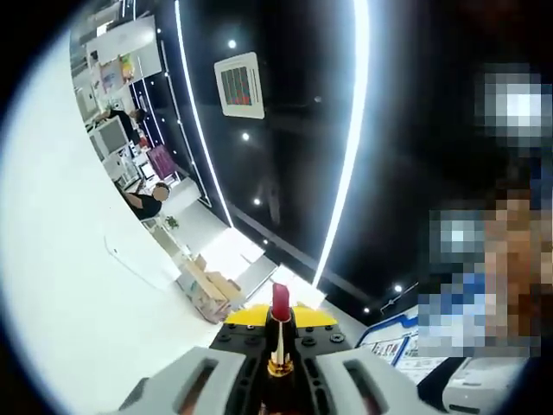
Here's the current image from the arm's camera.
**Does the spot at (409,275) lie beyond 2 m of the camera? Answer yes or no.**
yes

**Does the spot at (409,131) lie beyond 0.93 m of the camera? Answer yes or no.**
yes

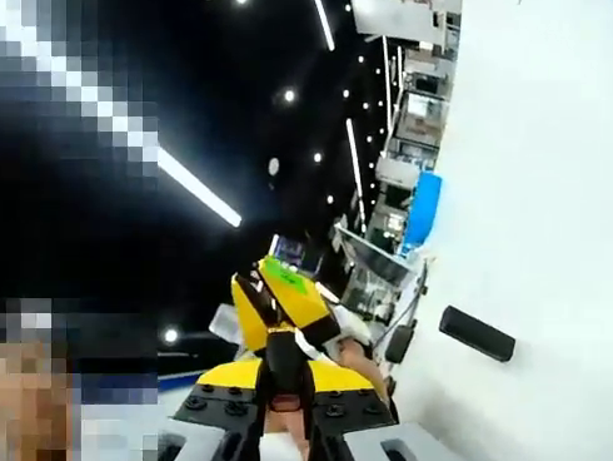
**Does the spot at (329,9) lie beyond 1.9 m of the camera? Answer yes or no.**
yes

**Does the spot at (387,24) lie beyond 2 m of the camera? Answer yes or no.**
yes

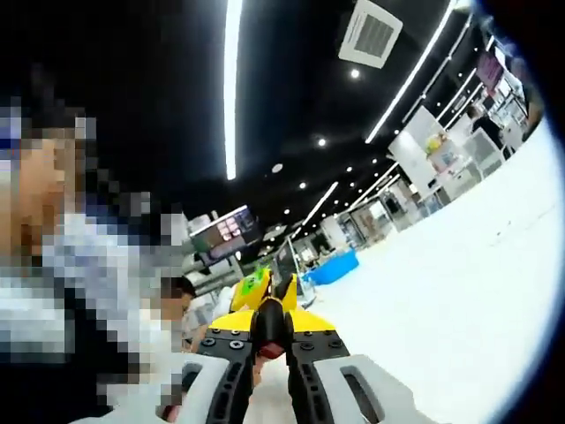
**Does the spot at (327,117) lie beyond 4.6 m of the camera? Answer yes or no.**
no

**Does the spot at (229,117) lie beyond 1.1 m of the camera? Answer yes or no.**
yes

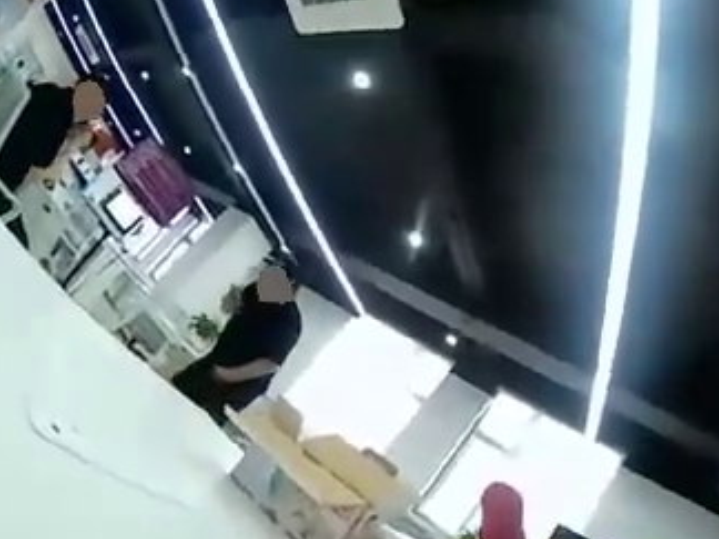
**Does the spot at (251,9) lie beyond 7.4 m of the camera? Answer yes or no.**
no

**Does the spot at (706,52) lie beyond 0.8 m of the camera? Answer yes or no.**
yes

